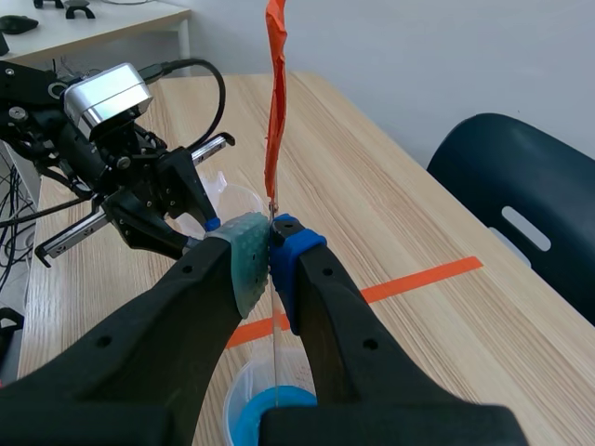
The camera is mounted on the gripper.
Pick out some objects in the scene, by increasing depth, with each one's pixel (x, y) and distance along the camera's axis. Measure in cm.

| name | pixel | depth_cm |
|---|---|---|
| orange tape strip | [261, 328] | 39.1 |
| dark green chair | [489, 163] | 67.5 |
| white desk | [55, 35] | 93.7 |

